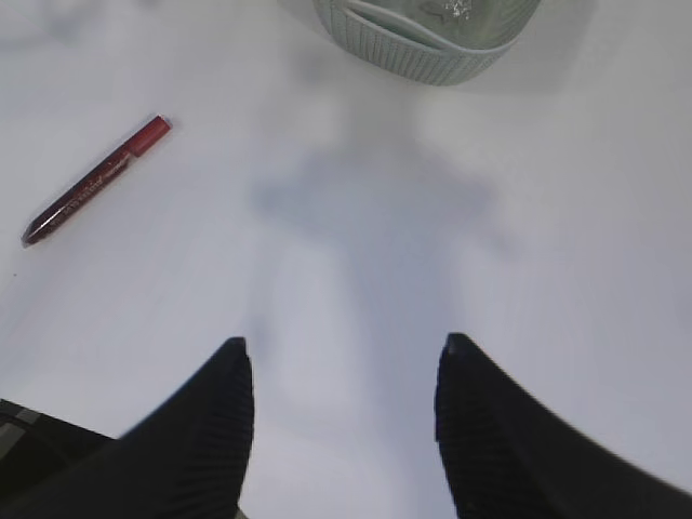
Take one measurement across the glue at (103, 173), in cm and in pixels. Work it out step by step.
Actual size ~ 13.0 cm
Opposite edges: (23, 243), (165, 120)
Apparent size = sqrt((165 - 23)**2 + (243 - 120)**2) = 188 px
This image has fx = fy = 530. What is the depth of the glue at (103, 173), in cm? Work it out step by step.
Depth = focal length * actual size / apparent size = 530 * 13.0 / 188 = 36.6 cm
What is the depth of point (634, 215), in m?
0.404
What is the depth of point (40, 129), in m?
0.393
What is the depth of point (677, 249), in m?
0.402
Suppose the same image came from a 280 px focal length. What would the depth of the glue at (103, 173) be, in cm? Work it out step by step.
Depth = focal length * actual size / apparent size = 280 * 13.0 / 188 = 19.4 cm
